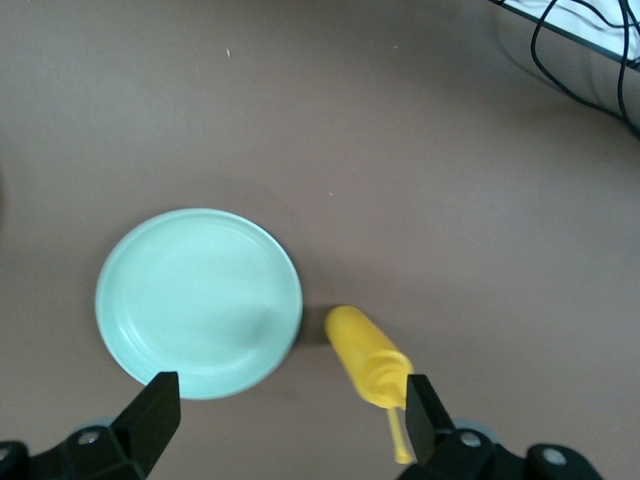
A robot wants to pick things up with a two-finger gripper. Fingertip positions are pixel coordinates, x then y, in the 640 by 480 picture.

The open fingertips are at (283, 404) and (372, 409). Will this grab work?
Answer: No

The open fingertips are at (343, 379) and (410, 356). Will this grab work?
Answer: Yes

